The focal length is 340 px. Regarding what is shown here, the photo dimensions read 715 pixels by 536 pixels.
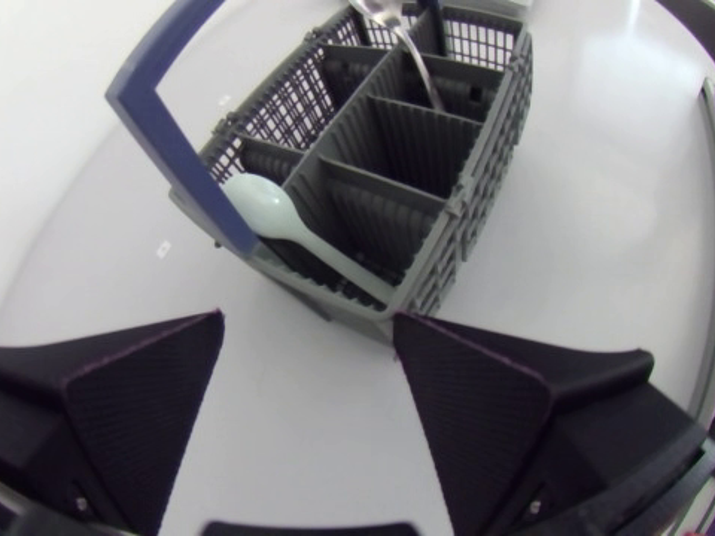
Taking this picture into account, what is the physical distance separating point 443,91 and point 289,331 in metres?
0.202

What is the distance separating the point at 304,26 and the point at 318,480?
595mm

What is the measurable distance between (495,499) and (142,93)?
0.421 feet

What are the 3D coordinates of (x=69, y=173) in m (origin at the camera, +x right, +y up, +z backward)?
(-0.539, 0.172, -0.446)

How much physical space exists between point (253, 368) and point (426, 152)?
7.78 inches

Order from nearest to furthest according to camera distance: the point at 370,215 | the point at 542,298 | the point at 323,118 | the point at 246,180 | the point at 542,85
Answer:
the point at 246,180 < the point at 370,215 < the point at 542,298 < the point at 323,118 < the point at 542,85

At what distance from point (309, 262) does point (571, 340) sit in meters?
0.185

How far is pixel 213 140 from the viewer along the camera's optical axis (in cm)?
18.3

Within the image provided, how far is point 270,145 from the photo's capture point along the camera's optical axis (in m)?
0.180

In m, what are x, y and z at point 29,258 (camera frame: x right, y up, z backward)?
(-0.626, 0.004, -0.420)

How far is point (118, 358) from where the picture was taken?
0.049 metres

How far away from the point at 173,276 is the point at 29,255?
0.468 meters

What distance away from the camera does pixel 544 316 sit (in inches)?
8.23

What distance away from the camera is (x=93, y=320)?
0.309 meters

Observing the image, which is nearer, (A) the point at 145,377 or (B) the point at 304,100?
(A) the point at 145,377

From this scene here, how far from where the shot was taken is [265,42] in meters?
0.450

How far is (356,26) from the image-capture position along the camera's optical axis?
223 millimetres

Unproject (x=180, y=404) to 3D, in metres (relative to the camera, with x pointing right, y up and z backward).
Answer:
(-0.044, -0.036, -0.073)

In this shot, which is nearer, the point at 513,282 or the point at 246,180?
the point at 246,180

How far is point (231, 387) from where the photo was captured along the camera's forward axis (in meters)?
0.242

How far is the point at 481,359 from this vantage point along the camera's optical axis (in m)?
0.057

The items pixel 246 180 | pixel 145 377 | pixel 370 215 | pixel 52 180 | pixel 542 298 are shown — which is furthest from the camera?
pixel 52 180

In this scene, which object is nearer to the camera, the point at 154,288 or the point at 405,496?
the point at 405,496
